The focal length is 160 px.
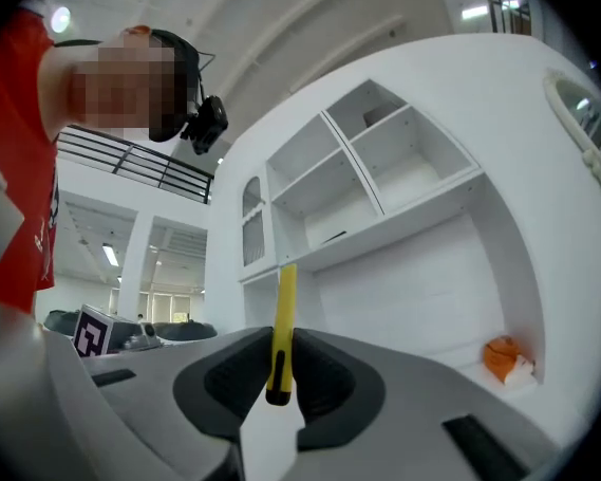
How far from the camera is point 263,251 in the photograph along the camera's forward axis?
657mm

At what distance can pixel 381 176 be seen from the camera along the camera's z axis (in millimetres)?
628

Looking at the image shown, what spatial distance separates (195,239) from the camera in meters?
2.251

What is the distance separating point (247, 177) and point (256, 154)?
775 millimetres

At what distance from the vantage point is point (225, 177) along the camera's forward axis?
2001 millimetres

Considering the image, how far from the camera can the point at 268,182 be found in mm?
751

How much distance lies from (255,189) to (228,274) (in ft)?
2.784

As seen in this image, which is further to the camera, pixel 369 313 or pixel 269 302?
pixel 269 302

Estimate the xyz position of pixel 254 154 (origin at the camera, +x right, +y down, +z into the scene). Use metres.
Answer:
(-0.476, -0.905, 1.517)

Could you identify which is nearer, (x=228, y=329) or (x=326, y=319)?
(x=326, y=319)

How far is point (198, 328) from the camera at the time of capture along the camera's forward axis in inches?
35.77

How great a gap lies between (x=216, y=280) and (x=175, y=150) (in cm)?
284.7

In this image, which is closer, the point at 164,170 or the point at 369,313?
the point at 369,313

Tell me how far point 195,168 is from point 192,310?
5901mm

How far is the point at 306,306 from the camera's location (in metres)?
0.610

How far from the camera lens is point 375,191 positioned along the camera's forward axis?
414mm

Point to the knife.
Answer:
(282,324)

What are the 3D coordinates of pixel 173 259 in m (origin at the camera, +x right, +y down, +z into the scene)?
(-2.579, 0.377, 2.668)
